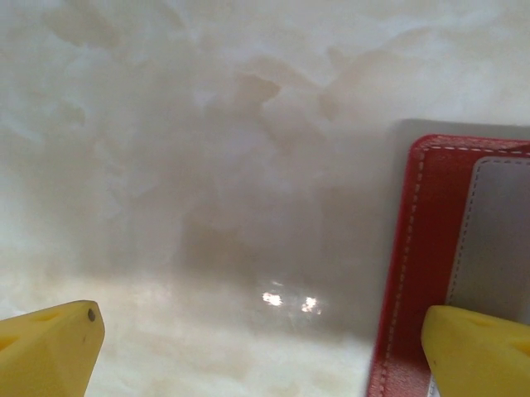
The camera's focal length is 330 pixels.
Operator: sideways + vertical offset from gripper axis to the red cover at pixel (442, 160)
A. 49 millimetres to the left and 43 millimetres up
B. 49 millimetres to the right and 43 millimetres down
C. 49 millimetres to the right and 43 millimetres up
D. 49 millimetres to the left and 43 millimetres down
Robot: C.
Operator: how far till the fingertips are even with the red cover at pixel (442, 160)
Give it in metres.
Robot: 0.016 metres
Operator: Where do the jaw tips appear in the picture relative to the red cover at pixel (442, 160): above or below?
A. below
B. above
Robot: A.
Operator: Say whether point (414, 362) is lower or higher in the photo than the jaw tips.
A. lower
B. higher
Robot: A.
